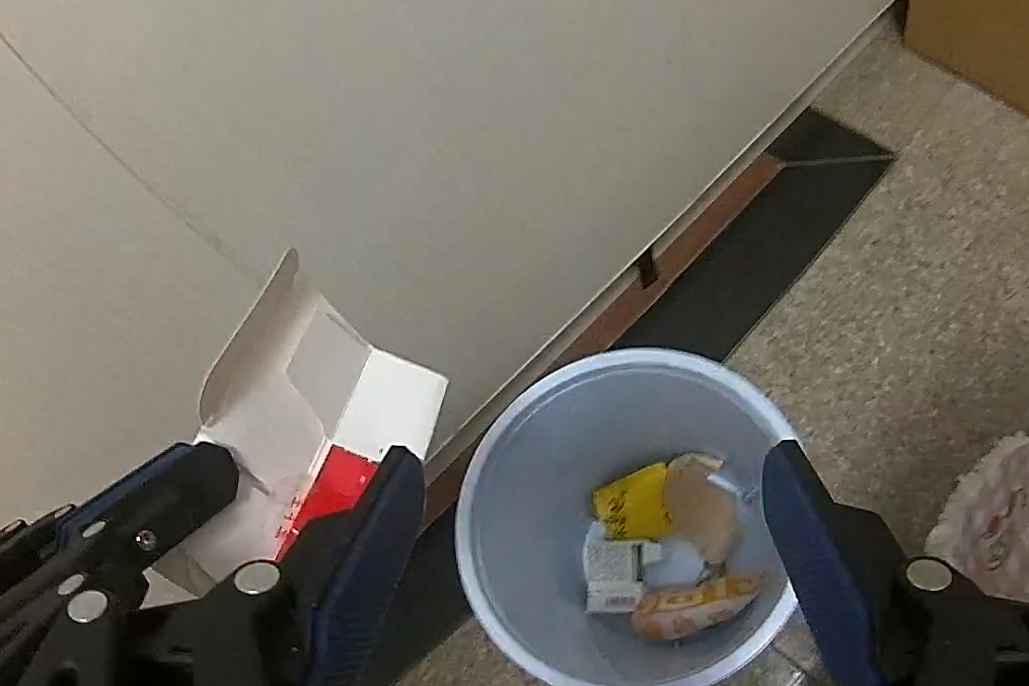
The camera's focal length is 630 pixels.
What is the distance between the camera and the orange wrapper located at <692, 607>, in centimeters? 51.7
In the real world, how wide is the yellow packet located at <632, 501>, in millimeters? 73
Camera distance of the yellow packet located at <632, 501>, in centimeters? 58.0
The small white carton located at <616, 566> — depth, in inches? 22.1
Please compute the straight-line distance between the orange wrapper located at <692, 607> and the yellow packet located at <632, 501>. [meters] 0.120
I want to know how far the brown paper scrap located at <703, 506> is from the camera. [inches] 22.2
